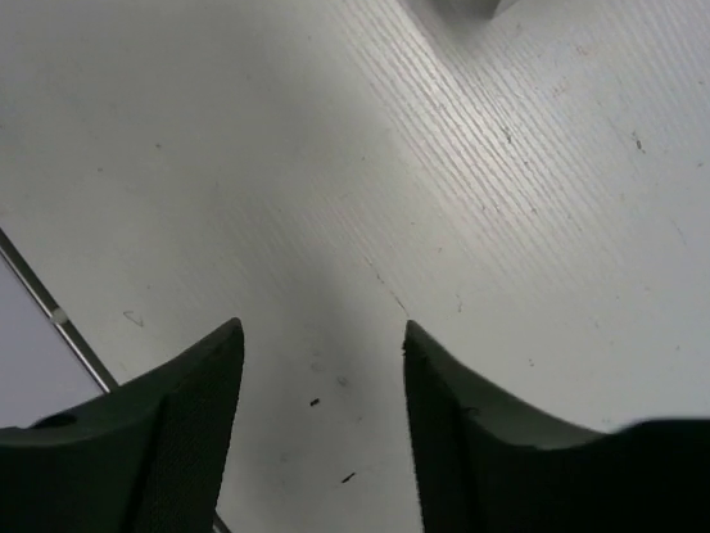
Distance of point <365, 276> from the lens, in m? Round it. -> It's 0.26 m away.
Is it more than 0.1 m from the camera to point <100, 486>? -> No.
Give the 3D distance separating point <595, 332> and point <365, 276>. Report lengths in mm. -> That's roughly 120 mm.
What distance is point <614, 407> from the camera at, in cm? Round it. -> It's about 26 cm away.
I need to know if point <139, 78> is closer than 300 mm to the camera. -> Yes.
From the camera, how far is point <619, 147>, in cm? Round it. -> 25 cm, roughly.
